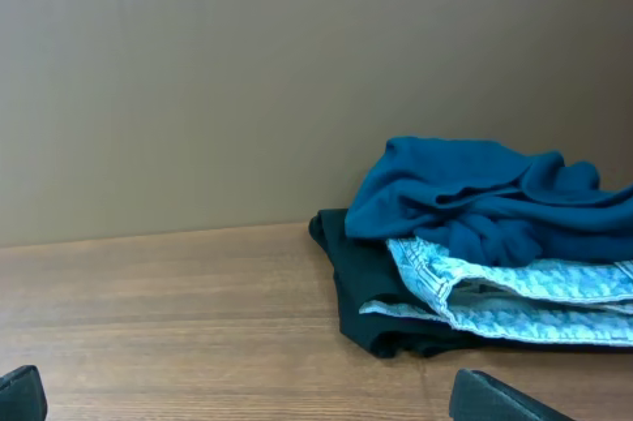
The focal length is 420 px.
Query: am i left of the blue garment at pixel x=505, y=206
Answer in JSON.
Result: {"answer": true}
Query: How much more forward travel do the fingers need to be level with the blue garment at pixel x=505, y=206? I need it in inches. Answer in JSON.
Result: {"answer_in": 9.7}
